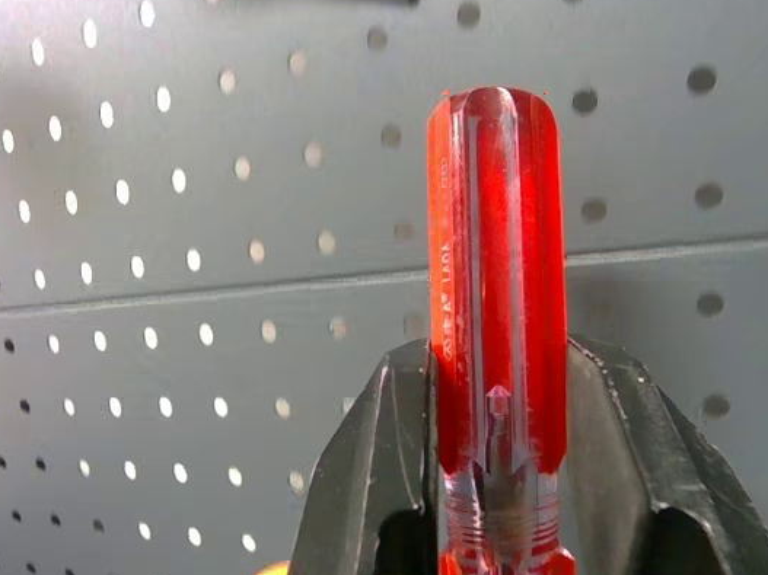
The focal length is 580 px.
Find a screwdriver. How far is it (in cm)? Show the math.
Location: (494, 173)
Opposite edges: (437, 360), (566, 356)
Span in pixels = √((566 - 437)² + (360 - 356)²) = 129 px
Physical span ≈ 2.1 cm
Distance from the camera = focal length · physical span / span in pixels = 580 · 2.1 / 129 = 9.4 cm
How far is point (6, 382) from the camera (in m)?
0.214
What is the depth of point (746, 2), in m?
0.113
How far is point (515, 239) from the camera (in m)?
0.092
